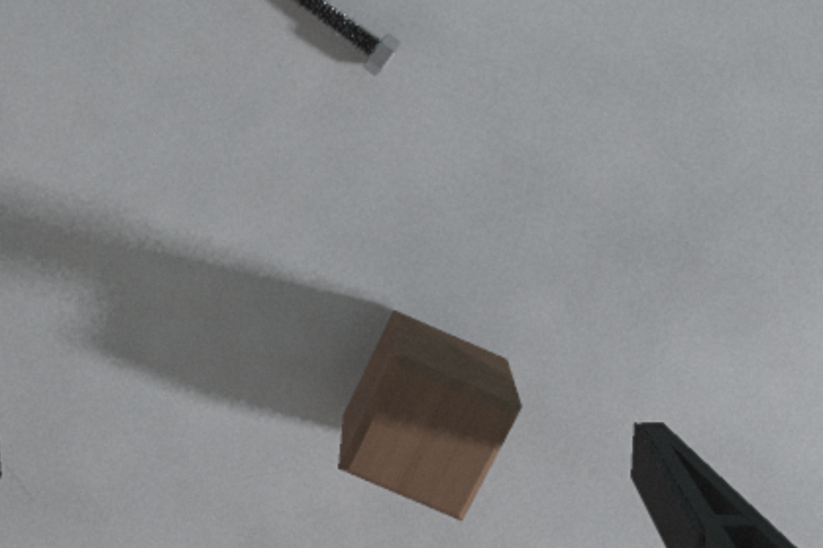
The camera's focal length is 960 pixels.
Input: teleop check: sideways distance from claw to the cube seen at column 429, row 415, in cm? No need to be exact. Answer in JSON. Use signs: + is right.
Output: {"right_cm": 2}
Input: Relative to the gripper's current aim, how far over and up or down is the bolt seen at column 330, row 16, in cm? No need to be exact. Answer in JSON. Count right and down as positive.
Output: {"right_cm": 0, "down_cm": -7}
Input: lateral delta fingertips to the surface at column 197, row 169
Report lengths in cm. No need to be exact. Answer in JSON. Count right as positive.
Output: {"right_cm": -2}
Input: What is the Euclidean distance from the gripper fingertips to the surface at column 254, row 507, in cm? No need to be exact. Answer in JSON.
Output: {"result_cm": 3}
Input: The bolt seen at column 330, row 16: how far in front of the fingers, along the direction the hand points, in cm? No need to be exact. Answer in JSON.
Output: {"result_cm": 2}
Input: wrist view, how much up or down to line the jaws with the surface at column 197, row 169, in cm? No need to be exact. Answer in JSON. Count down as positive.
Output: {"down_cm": -4}
